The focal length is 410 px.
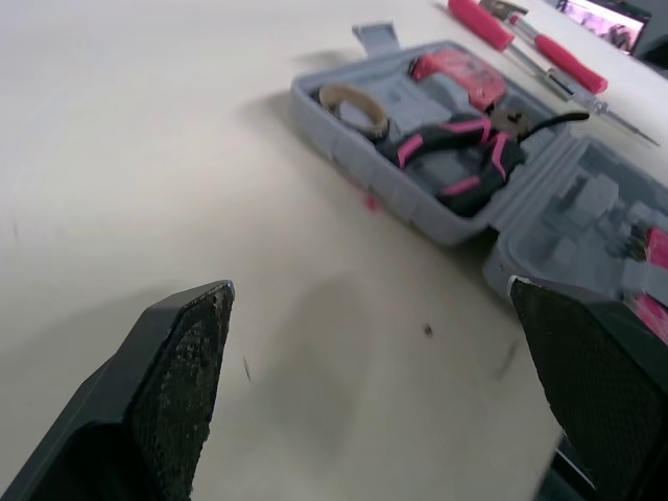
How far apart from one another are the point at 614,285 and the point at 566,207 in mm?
49

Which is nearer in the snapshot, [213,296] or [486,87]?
[213,296]

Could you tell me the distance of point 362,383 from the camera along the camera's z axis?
12.6 centimetres

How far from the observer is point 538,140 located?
26.0cm

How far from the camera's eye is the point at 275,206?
15.9 centimetres

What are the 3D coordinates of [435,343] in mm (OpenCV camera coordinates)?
(35, 33, 146)

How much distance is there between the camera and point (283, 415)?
11.1 centimetres

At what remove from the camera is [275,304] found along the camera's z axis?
0.131 metres

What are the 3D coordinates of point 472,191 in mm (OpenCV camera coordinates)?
(64, -29, 195)

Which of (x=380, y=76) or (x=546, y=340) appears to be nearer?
(x=546, y=340)

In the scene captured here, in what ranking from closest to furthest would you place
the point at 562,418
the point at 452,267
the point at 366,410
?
the point at 562,418
the point at 366,410
the point at 452,267

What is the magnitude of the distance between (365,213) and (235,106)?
3.10 inches

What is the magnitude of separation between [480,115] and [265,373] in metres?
0.218

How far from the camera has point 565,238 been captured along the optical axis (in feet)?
0.678

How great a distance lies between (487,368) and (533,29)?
1.558 ft

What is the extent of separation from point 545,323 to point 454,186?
116 mm

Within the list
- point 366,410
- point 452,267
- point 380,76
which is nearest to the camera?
point 366,410

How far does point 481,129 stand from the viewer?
0.787 ft

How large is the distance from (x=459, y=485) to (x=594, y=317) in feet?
0.230

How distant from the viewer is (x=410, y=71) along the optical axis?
0.271 m

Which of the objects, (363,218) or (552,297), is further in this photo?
(363,218)

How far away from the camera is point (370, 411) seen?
4.77 inches

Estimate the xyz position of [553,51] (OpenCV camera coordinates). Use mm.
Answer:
(237, -219, 446)
